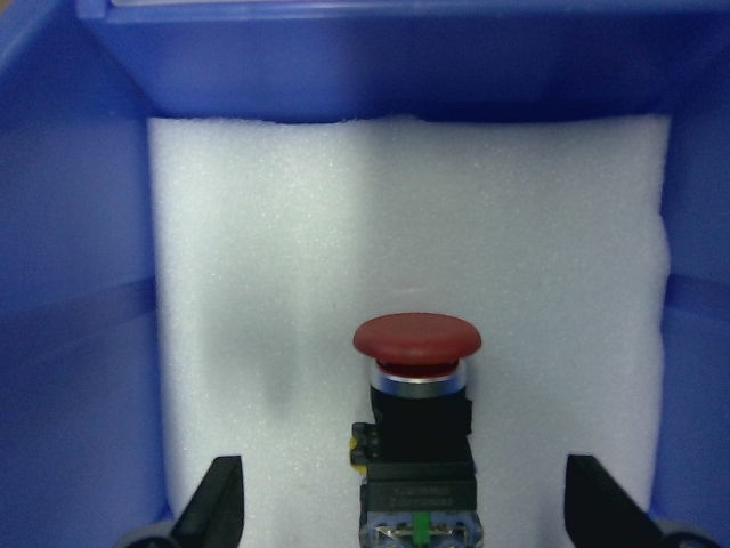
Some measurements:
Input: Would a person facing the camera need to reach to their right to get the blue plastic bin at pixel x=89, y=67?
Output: yes
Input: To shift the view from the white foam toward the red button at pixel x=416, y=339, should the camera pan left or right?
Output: right
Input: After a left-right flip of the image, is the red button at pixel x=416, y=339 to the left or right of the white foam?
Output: left
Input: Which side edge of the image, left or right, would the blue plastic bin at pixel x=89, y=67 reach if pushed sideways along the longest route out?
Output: right
